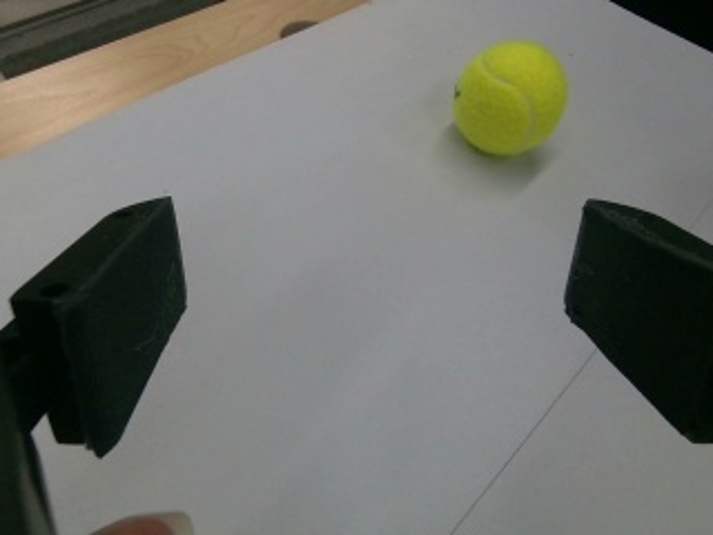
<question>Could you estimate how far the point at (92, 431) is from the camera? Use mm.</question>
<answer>~72 mm</answer>
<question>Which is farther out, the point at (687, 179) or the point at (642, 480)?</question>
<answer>the point at (687, 179)</answer>
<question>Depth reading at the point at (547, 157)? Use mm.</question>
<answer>~325 mm</answer>
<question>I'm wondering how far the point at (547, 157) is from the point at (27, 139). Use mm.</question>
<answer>~344 mm</answer>
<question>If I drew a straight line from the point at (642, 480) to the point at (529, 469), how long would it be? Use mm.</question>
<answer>~51 mm</answer>
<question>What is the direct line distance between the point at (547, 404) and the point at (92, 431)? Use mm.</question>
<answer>~203 mm</answer>
